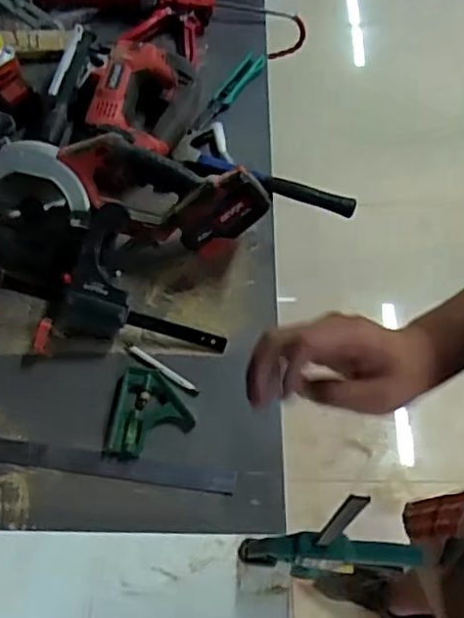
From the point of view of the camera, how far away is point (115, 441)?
0.73m

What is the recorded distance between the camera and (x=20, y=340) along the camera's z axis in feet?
2.63

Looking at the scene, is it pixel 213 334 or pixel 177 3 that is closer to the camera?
pixel 213 334

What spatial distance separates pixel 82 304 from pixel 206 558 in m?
0.32

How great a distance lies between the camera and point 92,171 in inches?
31.03

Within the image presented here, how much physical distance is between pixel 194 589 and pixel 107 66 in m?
0.71

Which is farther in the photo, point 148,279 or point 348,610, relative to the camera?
point 348,610

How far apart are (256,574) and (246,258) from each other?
0.39 meters

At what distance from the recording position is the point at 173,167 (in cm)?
80.1

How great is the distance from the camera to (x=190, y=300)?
0.83 m

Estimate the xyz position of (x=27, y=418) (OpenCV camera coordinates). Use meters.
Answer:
(-0.240, 0.128, 0.757)

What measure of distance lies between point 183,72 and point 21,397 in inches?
20.76

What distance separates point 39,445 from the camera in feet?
2.43

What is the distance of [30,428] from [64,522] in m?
0.12

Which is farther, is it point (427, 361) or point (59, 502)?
point (59, 502)

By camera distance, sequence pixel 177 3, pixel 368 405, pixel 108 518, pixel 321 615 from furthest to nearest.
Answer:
pixel 321 615 → pixel 177 3 → pixel 108 518 → pixel 368 405

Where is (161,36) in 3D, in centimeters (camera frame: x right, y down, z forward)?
(-11.7, -44.8, 104.6)

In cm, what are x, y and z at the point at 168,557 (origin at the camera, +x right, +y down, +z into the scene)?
(-6.5, 25.6, 66.9)

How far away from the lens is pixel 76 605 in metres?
0.67

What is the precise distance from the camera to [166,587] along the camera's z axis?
65.5cm

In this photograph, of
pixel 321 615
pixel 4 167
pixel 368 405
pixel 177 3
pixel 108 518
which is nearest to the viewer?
pixel 368 405

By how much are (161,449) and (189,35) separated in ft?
2.27

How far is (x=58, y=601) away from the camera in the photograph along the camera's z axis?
670 mm
